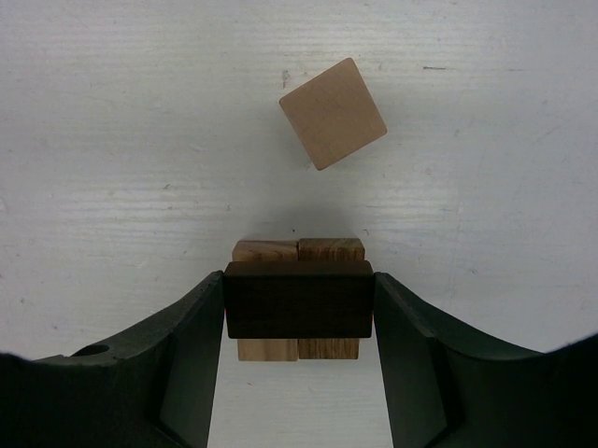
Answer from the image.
How far does the hand need to go straight ahead to be even with the tan cube near (333, 114), in inches? Answer in JSON.
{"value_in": 1.3}
Fingertips: closer than 0.9 inches to the dark block near (310, 299)? Answer in JSON.
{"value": true}
Please check if the fingers are aligned to the tan cube near (333, 114) within 1 inch. Answer in JSON.
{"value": false}
